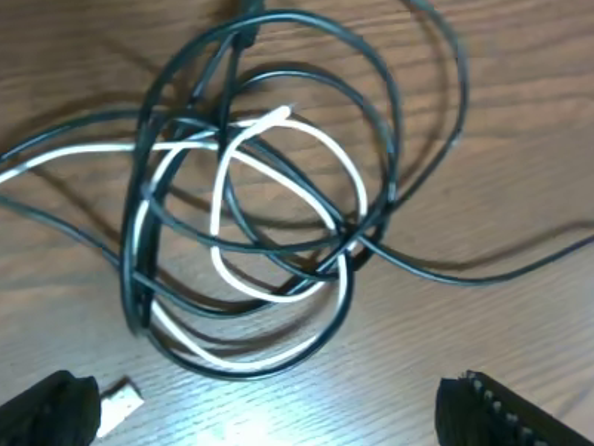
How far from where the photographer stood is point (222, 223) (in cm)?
25.2

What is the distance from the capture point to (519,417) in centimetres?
7.8

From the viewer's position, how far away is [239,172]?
255 millimetres

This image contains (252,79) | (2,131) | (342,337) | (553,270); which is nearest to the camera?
(2,131)

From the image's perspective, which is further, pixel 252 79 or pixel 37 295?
pixel 252 79

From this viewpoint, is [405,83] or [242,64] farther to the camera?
[405,83]

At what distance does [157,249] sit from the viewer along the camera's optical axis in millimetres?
240

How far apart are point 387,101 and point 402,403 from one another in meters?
0.180

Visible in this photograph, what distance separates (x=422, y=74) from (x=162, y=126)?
159mm

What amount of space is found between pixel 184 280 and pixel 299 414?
10.0cm

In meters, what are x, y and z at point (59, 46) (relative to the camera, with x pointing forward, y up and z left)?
(0.224, 0.084, 0.113)

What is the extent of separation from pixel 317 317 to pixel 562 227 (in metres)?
0.186

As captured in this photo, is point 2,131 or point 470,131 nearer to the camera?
point 2,131

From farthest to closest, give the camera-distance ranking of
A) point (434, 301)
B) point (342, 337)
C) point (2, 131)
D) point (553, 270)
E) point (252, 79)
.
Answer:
1. point (553, 270)
2. point (434, 301)
3. point (342, 337)
4. point (252, 79)
5. point (2, 131)

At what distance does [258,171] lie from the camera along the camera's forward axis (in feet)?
0.848

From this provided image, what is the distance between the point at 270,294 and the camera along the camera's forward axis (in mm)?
262

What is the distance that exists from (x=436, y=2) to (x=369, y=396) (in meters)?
0.240

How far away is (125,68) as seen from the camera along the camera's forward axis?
234 millimetres

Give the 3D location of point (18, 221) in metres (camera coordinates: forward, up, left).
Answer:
(0.218, 0.001, 0.131)

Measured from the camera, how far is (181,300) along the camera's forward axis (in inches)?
9.50

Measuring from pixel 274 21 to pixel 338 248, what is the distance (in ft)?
0.419

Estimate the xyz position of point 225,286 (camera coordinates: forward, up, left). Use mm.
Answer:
(253, -34, 38)

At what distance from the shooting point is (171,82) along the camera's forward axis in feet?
0.794
